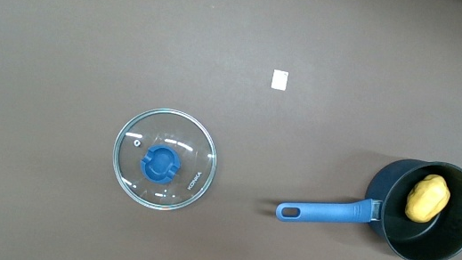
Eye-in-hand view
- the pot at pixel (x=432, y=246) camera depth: 0.600 m
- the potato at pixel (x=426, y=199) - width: 0.061 m
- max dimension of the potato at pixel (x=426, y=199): 0.086 m
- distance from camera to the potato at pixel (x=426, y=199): 0.577 m
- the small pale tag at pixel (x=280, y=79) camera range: 0.578 m
